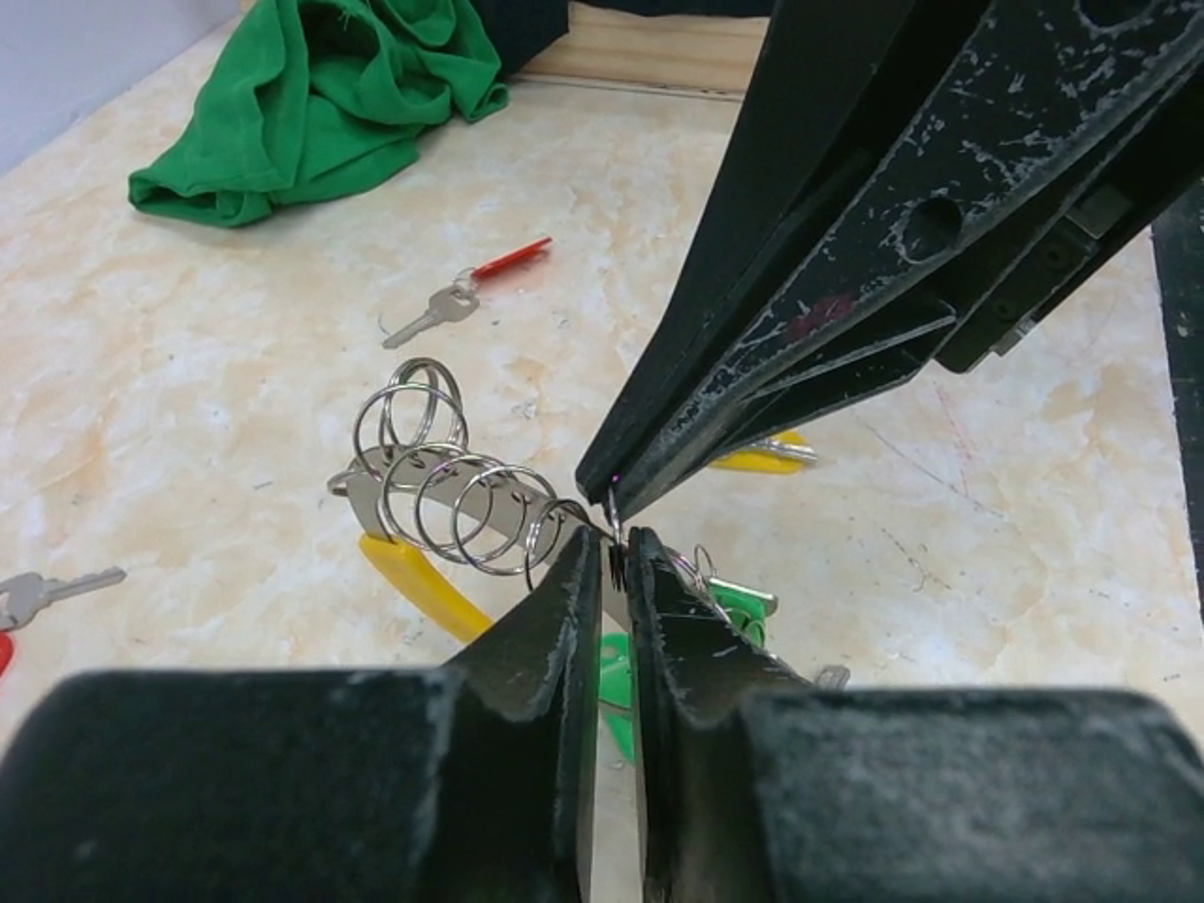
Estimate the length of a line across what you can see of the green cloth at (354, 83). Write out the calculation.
Physical size ≈ 19.8 cm
Edge pixels: (185, 131), (491, 46)
Size in the image = √((491 - 185)² + (131 - 46)²) = 318 px
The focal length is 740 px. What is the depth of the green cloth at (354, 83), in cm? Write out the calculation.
Distance from the camera = focal length × physical size / size in the image = 740 × 19.8 / 318 = 46.1 cm
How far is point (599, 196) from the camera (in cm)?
42.9
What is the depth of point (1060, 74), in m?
0.08
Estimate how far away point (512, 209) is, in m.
0.43
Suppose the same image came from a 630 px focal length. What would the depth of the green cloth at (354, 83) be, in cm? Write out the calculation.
Distance from the camera = focal length × physical size / size in the image = 630 × 19.8 / 318 = 39.2 cm
